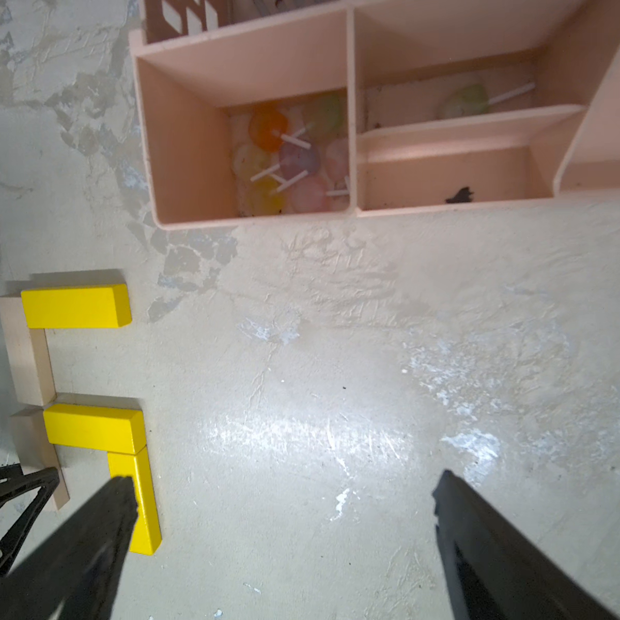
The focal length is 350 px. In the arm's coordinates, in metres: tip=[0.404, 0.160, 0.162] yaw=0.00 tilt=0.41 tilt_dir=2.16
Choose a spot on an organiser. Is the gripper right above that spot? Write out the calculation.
Organiser: at (190, 151)
Going straight down, the gripper lands at: (337, 359)
Offset right in the picture ≈ -0.069 m
Offset up in the picture ≈ 0.111 m
Picture right, in the arm's axes = (cos(yaw), sin(yaw)) = (cos(0.00), sin(0.00)) = (1.000, 0.000)
Picture up, in the arm's axes = (-sin(yaw), cos(yaw)) = (0.000, 1.000)
Move = offset right × picture right + offset up × picture up = -0.069 × (1.000, 0.000) + 0.111 × (0.000, 1.000) = (-0.069, 0.111) m
Target = tip + move = (0.404, 0.160) + (-0.069, 0.111) = (0.335, 0.271) m
Distance to move = √((-0.069)² + 0.111²) = 0.131 m
Lined up (within 0.02 m)? 0.131 ≥ 0.02, so no
